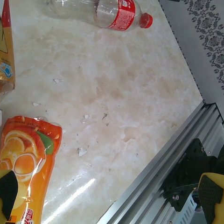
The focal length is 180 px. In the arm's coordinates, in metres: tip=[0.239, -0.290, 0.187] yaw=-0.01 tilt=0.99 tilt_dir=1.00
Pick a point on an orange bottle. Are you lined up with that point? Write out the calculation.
Orange bottle: pixel (25, 163)
Spot straight below the gripper: (35, 177)
Offset right in the picture: about -0.011 m
Offset up in the picture: about 0.013 m
Picture right, in the arm's axes = (cos(yaw), sin(yaw)) = (cos(-0.01), sin(-0.01)) = (1.000, -0.010)
Picture up, in the arm's axes = (-sin(yaw), cos(yaw)) = (0.010, 1.000)
Move = offset right * picture right + offset up * picture up = -0.011 * (1.000, -0.010) + 0.013 * (0.010, 1.000) = (-0.011, 0.013) m
Target = tip + move = (0.239, -0.290) + (-0.011, 0.013) = (0.228, -0.277) m
Length of the move = sqrt((-0.011)^2 + 0.013^2) = 0.017 m
Lined up (within 0.02 m)? 0.017 < 0.02, so yes
